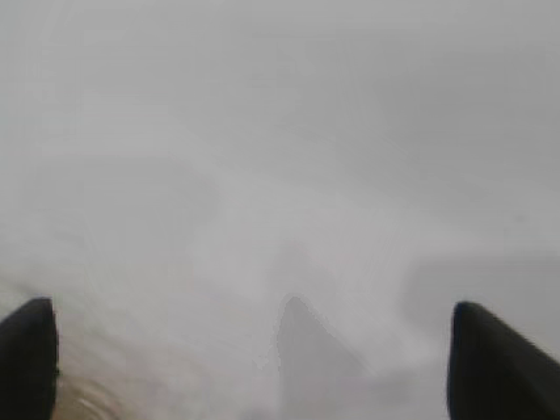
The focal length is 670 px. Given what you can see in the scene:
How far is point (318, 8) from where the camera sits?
28.0 centimetres

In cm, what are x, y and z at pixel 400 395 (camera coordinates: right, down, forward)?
(4.0, 6.1, 22.9)

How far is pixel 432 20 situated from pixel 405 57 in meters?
0.018

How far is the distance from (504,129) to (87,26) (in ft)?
0.657

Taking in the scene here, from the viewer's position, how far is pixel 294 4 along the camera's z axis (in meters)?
0.284

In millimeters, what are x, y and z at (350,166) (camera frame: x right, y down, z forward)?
(27, -17, 256)

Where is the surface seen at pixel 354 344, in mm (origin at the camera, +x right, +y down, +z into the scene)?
(26, 47, 238)

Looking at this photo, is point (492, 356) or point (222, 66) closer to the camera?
point (492, 356)

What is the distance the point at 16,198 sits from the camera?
12.09 inches

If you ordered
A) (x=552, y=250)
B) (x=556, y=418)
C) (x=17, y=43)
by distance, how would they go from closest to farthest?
1. (x=556, y=418)
2. (x=552, y=250)
3. (x=17, y=43)

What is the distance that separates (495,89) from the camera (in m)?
0.245

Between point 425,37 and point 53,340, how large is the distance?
19.9 centimetres

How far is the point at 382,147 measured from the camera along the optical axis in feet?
0.832

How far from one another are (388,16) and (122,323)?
16.2cm

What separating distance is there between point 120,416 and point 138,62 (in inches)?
6.03

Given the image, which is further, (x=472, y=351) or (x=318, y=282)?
(x=318, y=282)

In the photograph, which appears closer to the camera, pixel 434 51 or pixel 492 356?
pixel 492 356

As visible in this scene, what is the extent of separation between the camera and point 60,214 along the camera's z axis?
0.296 meters

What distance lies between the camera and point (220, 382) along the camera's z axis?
0.251m

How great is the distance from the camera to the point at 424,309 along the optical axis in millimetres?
233

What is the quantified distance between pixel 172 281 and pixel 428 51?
0.440ft

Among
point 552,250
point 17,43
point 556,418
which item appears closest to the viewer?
point 556,418

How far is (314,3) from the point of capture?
281 millimetres
